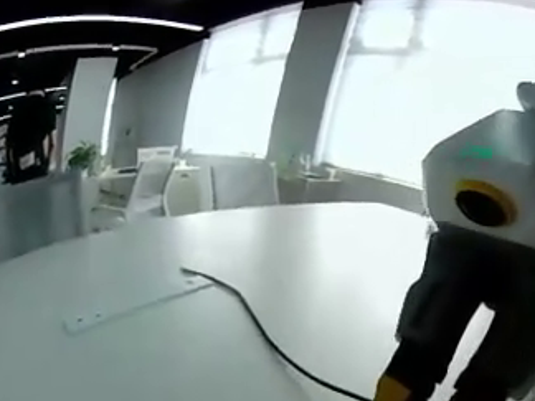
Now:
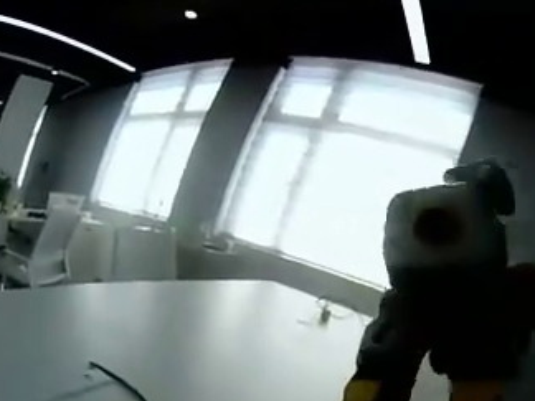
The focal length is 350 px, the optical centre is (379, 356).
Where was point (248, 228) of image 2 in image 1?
[347, 157]
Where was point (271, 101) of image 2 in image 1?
[352, 36]
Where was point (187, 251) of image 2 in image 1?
[288, 182]
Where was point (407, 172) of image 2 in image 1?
[503, 86]
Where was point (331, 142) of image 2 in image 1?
[421, 68]
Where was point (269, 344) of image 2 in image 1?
[373, 254]
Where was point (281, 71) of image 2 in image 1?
[356, 7]
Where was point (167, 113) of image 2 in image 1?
[247, 60]
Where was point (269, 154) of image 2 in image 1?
[359, 86]
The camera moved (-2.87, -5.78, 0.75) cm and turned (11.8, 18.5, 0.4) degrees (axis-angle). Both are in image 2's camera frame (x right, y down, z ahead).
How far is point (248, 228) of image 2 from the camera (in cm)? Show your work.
Match in image 1: (347, 157)
Lens distortion: too large to triangulate
Depth ≈ 273.3 cm
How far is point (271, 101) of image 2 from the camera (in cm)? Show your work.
Match in image 1: (352, 36)
Lens distortion: too large to triangulate
Depth ≈ 250.1 cm
